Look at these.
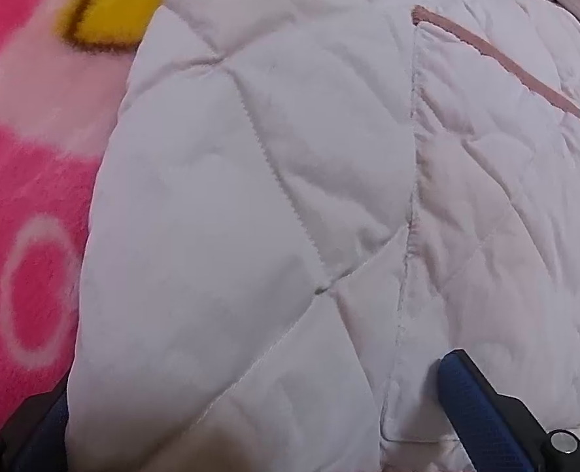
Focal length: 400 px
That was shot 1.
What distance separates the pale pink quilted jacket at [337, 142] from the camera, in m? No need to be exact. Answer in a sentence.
Along the camera's viewing axis, the pale pink quilted jacket at [337, 142] is 0.11 meters out.
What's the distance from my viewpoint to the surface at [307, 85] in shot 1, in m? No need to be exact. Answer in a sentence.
The surface at [307, 85] in shot 1 lies at roughly 0.11 meters from the camera.
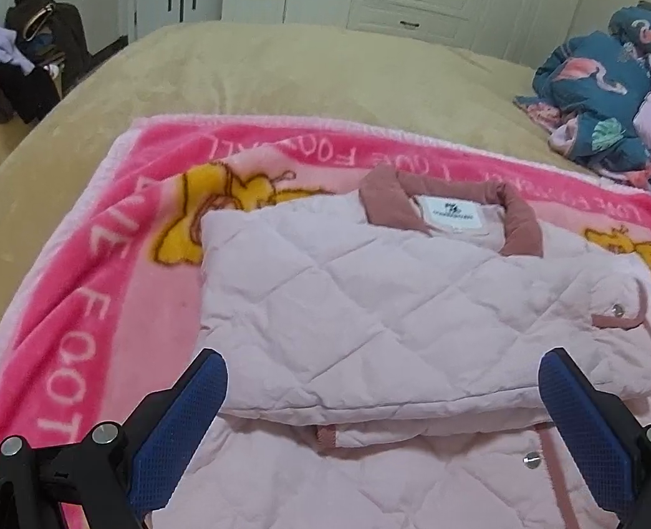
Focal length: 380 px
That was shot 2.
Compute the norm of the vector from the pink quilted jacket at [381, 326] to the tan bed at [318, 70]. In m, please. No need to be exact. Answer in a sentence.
Between the pink quilted jacket at [381, 326] and the tan bed at [318, 70], the distance is 0.82 meters.
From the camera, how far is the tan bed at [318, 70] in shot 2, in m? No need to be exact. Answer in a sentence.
Looking through the camera, the tan bed at [318, 70] in shot 2 is about 0.89 meters away.
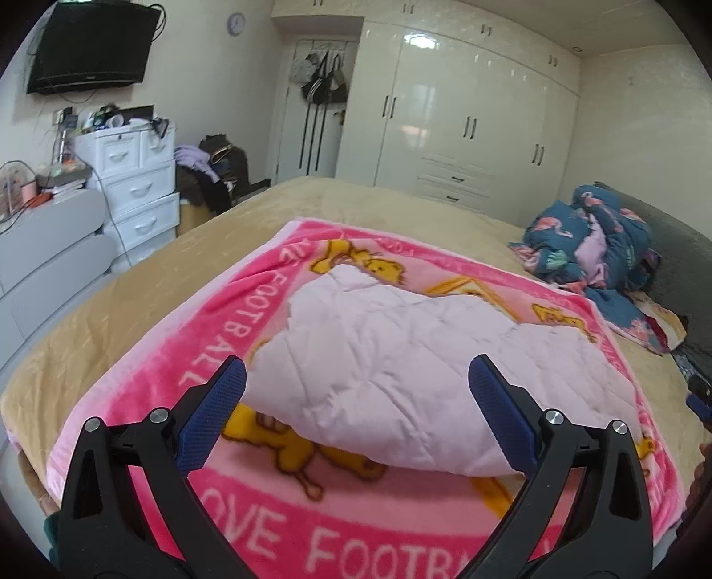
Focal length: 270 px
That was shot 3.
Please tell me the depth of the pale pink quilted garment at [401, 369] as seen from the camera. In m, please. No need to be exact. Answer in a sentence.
The camera sees the pale pink quilted garment at [401, 369] at a depth of 0.26 meters.
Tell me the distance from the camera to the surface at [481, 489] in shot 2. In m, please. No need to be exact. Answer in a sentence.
The camera depth at the surface at [481, 489] in shot 2 is 0.23 meters.
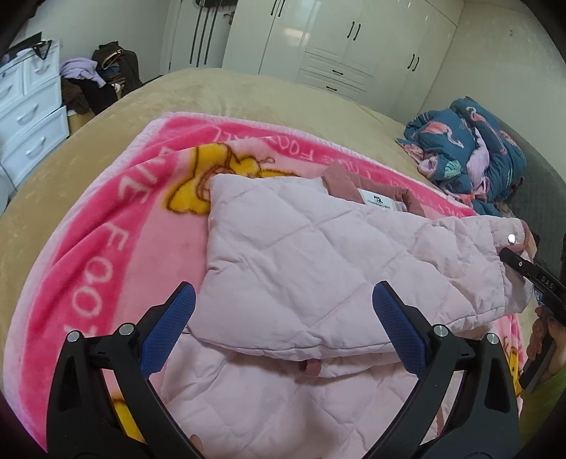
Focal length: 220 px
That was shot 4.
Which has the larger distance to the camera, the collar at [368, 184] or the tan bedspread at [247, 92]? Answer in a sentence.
Of the collar at [368, 184] and the tan bedspread at [247, 92], the camera is farther from the tan bedspread.
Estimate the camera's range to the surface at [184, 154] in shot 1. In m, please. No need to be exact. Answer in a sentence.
The surface at [184, 154] in shot 1 sits 0.09 meters from the camera.
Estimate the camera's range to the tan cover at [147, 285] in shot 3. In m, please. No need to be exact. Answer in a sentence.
From the look of it, the tan cover at [147, 285] in shot 3 is 0.45 meters from the camera.
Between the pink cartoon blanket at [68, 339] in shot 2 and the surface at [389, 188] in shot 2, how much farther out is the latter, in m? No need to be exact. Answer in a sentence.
Seen from the camera, the surface at [389, 188] in shot 2 lies further off than the pink cartoon blanket at [68, 339] in shot 2 by about 0.13 meters.
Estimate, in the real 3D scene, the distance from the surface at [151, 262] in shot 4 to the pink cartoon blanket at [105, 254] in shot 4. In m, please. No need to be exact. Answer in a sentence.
The Euclidean distance from the surface at [151, 262] in shot 4 to the pink cartoon blanket at [105, 254] in shot 4 measures 0.06 meters.
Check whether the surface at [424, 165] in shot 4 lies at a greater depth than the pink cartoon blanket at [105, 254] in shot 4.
Yes
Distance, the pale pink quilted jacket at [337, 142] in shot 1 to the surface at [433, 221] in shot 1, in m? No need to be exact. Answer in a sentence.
distance from the pale pink quilted jacket at [337, 142] in shot 1 to the surface at [433, 221] in shot 1 is roughly 0.04 meters
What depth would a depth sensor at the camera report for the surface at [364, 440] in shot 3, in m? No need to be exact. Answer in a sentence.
The photo places the surface at [364, 440] in shot 3 at a depth of 0.21 meters.
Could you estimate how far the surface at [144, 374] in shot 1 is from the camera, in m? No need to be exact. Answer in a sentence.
The distance between the lens and the surface at [144, 374] in shot 1 is 0.07 meters.
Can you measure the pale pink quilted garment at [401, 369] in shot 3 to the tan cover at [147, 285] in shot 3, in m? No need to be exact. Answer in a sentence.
Between the pale pink quilted garment at [401, 369] in shot 3 and the tan cover at [147, 285] in shot 3, the distance is 0.52 meters.
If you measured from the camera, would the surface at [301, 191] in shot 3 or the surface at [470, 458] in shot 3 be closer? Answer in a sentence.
Measured from the camera, the closer of the surface at [301, 191] in shot 3 and the surface at [470, 458] in shot 3 is the surface at [470, 458] in shot 3.
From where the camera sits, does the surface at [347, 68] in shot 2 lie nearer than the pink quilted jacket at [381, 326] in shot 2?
No
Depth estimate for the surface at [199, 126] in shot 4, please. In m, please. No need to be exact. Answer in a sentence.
Seen from the camera, the surface at [199, 126] in shot 4 lies at a depth of 0.41 meters.
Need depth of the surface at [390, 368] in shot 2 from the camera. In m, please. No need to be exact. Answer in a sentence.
In camera coordinates, the surface at [390, 368] in shot 2 has a depth of 0.25 meters.
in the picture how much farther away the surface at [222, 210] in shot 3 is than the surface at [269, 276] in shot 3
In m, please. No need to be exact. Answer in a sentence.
Subtracting the depth of the surface at [269, 276] in shot 3 from that of the surface at [222, 210] in shot 3 gives 1.07 meters.
